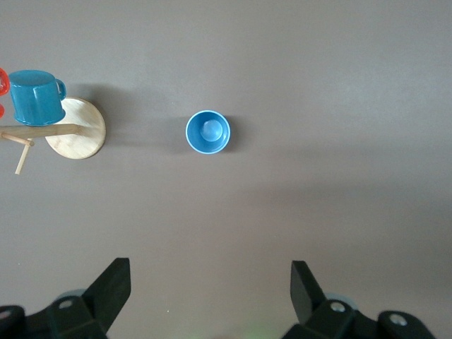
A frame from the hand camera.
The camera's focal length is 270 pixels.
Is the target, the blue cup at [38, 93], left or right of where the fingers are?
left
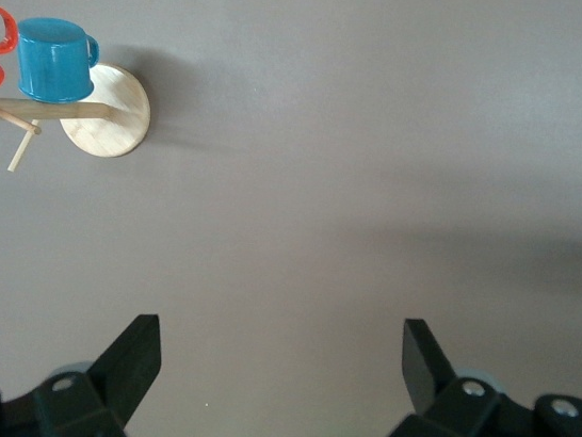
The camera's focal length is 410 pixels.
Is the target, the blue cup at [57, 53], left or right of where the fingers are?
left
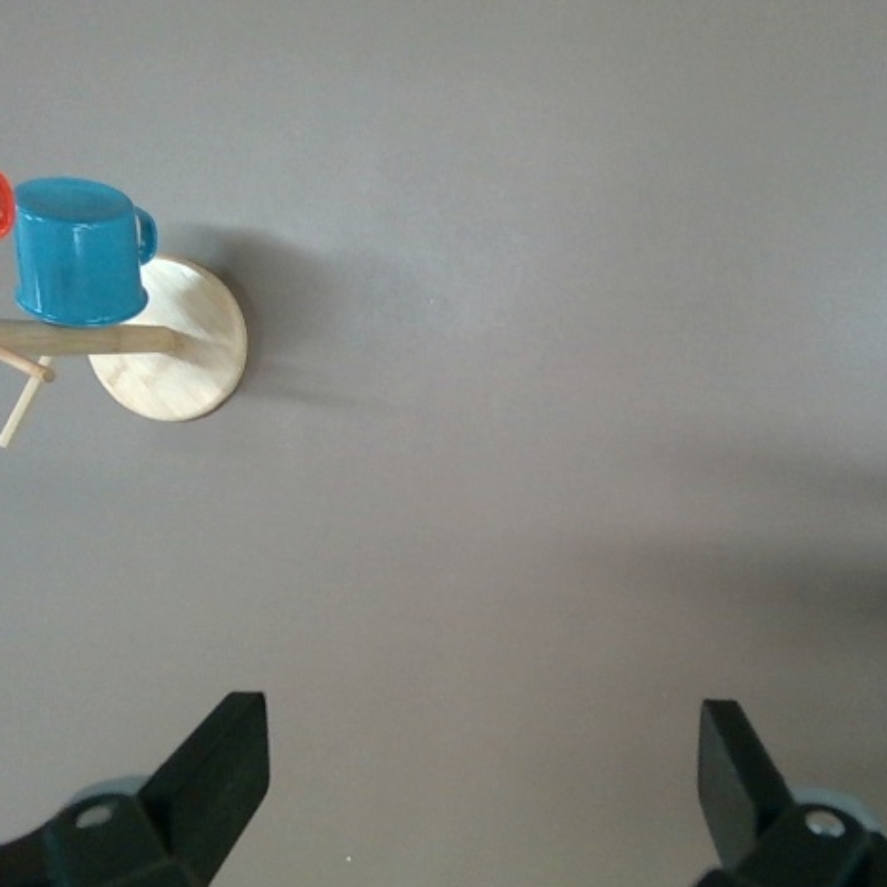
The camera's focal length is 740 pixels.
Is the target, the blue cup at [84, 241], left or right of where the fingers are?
left
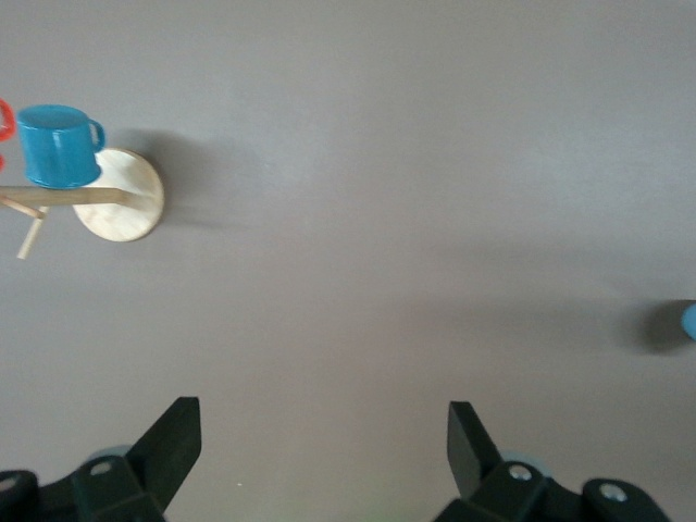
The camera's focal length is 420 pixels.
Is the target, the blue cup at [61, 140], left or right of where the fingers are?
left
